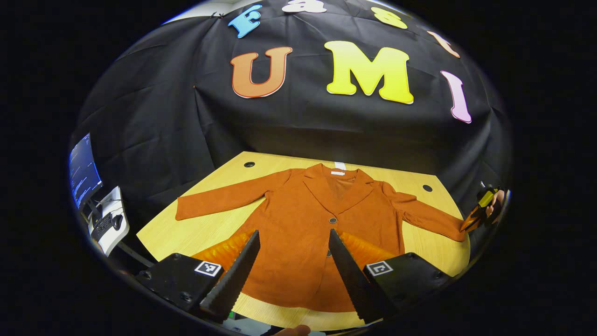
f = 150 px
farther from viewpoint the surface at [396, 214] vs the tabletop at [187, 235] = surface at [396, 214]
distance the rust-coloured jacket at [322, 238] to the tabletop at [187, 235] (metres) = 0.369
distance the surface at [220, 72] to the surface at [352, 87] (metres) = 0.670
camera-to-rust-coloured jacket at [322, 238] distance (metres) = 0.316
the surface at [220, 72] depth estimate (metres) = 0.542
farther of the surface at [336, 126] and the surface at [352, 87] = surface at [336, 126]
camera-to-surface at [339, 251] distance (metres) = 0.103
